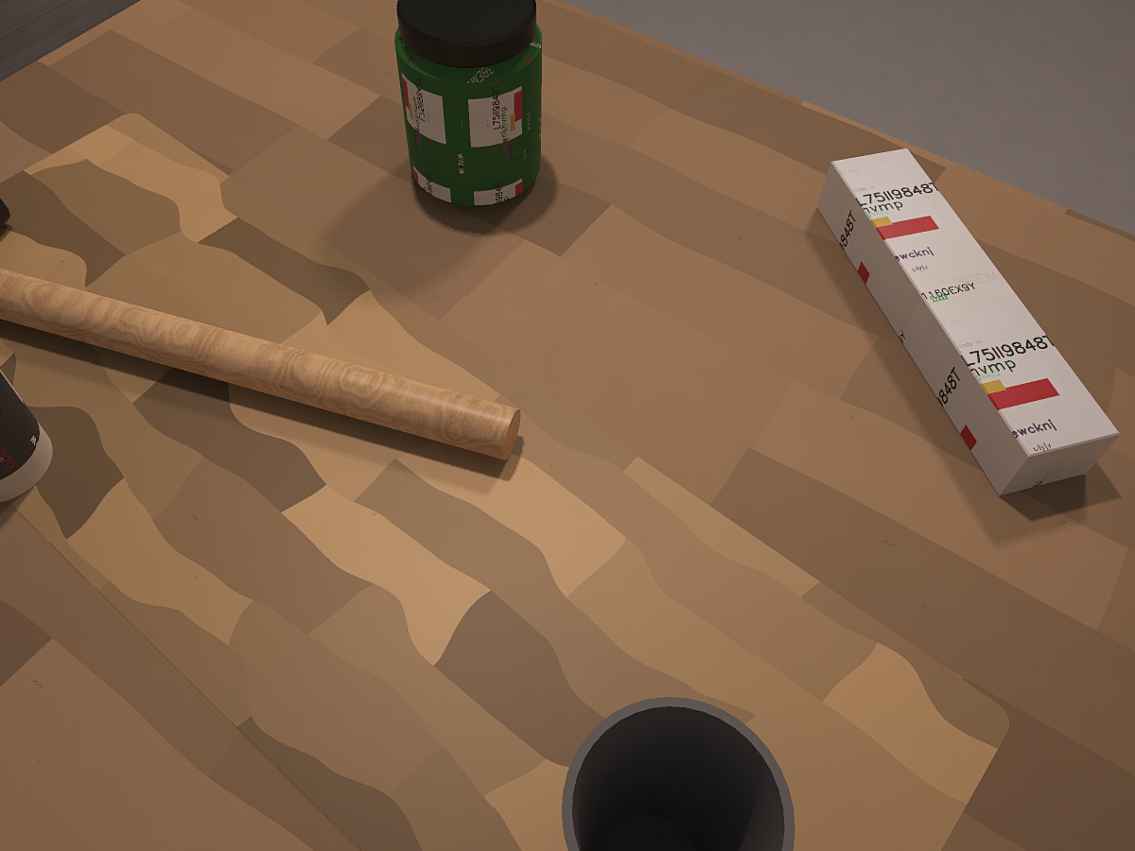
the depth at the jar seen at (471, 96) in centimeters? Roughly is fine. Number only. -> 49
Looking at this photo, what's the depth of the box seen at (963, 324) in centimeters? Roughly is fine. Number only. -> 47
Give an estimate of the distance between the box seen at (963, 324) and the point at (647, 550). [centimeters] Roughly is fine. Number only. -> 19
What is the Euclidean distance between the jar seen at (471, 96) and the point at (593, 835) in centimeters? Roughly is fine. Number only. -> 35
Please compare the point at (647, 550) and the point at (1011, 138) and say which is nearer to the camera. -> point at (647, 550)
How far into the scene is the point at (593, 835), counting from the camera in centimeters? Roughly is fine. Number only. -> 34
